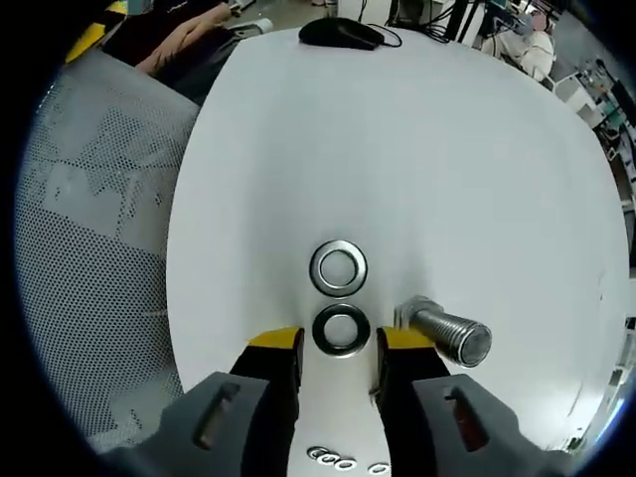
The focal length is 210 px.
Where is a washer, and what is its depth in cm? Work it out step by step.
Pixel: (334, 290)
Edges: (318, 248), (358, 288)
Apparent span = sqrt((358 - 318)**2 + (288 - 248)**2) = 57 px
True span ~ 3.7 cm
Distance from the camera = focal length * true span / apparent span = 210 * 3.7 / 57 = 13.6 cm
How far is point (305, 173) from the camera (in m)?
0.149
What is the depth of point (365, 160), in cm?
15.0
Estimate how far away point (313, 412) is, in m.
0.112
